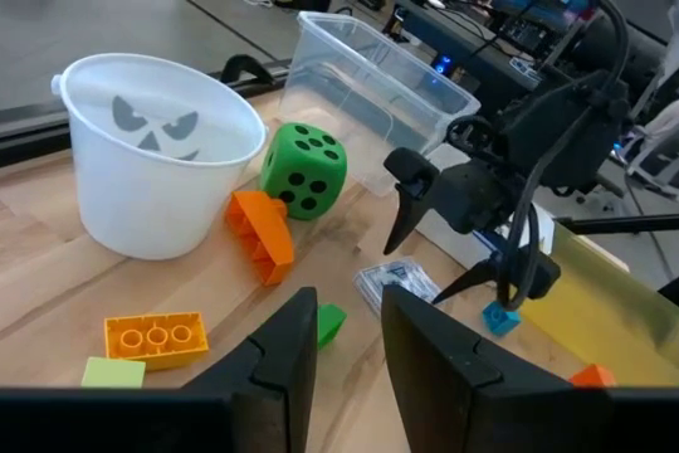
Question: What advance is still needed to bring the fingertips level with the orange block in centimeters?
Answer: About 25.3 centimetres.

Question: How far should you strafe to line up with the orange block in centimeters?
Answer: 6.0 centimetres left.

